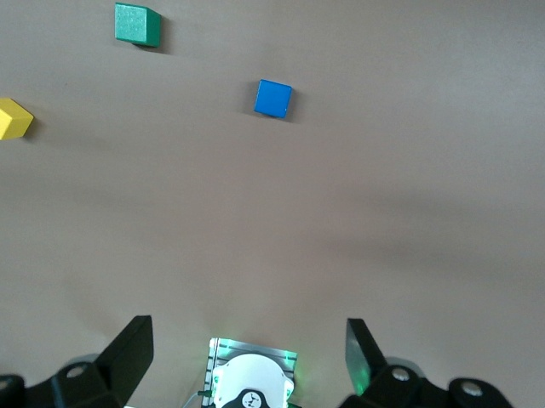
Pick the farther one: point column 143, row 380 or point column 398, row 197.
point column 143, row 380
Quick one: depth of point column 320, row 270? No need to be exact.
~66 cm
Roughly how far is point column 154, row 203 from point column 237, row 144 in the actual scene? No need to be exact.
~20 cm
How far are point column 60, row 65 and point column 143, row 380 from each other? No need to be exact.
~70 cm
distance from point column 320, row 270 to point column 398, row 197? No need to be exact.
~21 cm
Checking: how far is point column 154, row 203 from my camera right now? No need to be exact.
~64 cm
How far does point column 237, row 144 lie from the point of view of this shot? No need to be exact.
~59 cm
